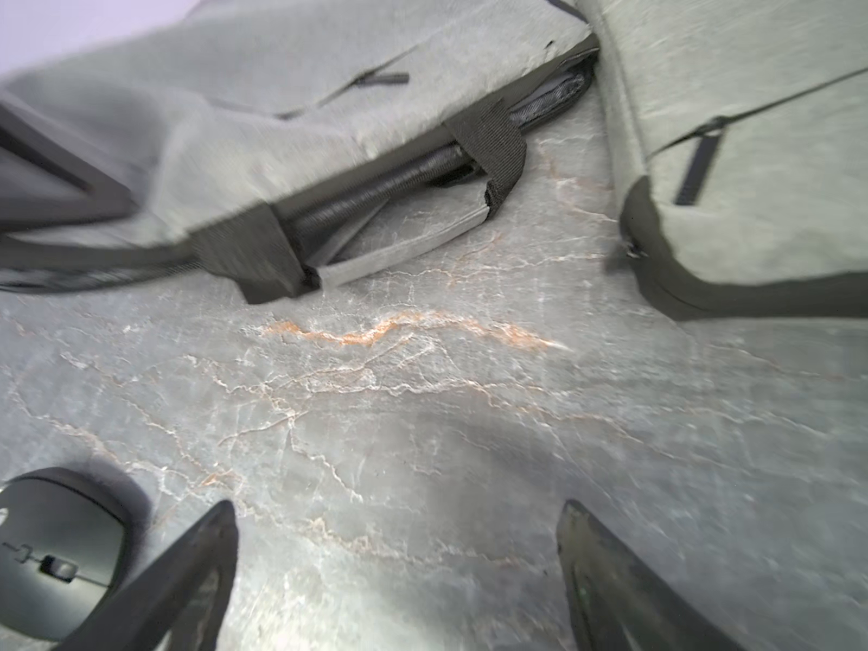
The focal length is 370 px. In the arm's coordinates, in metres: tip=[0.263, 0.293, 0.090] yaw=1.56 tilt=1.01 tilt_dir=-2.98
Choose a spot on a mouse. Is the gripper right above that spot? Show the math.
Mouse: pixel (39, 551)
Going straight down, the gripper lands at: (438, 537)
Offset right in the image ≈ -0.198 m
Offset up in the image ≈ -0.007 m
Image right, in the arm's axes = (cos(yaw), sin(yaw)) = (cos(1.56), sin(1.56)) = (0.011, 1.000)
Image up, in the arm's axes = (-sin(yaw), cos(yaw)) = (-1.000, 0.011)
Move = offset right · image right + offset up · image up = -0.198 · (0.011, 1.000) + (-0.007) · (-1.000, 0.011) = (0.005, -0.198) m
Goal = tip + move = (0.263, 0.293) + (0.005, -0.198) = (0.268, 0.095) m
Distance to move = √(0.005² + (-0.198)²) = 0.198 m
Lined up (within 0.02 m)? 0.198 ≥ 0.02, so no
